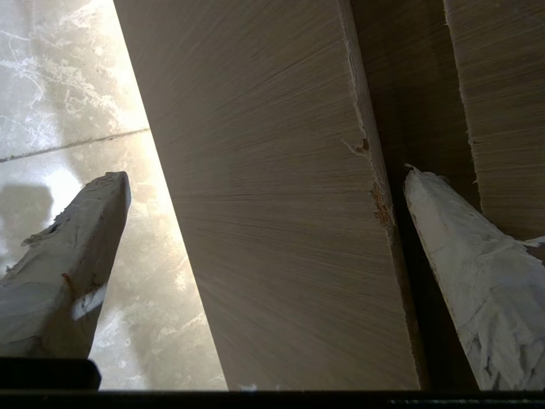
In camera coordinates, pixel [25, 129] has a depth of 44.1 centimetres.
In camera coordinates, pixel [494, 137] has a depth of 10.4 centimetres.
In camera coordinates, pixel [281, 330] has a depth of 21.1 centimetres.
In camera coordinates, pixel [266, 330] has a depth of 22.8 centimetres.
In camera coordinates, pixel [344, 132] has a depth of 13.5 centimetres.
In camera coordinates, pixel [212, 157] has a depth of 21.9 centimetres.
